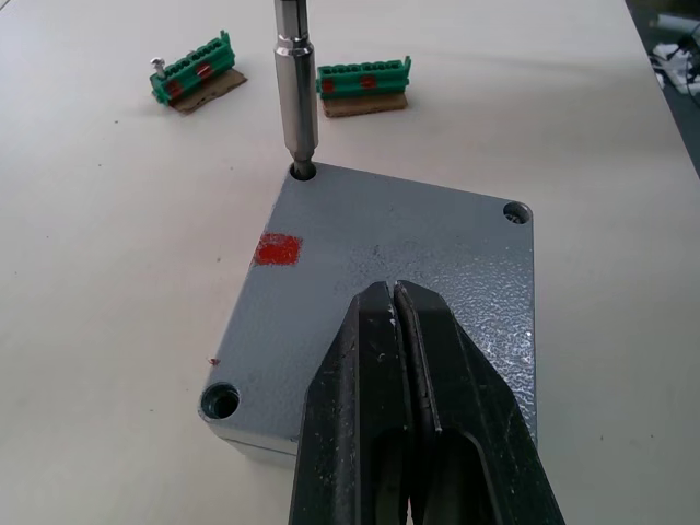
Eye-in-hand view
- Locate the lid and estimate the distance from the camera (m).
- (384, 267), 0.11 meters
- What's the camera's distance to the spot at (441, 333)? Round it.
- Roughly 0.07 meters from the viewpoint.
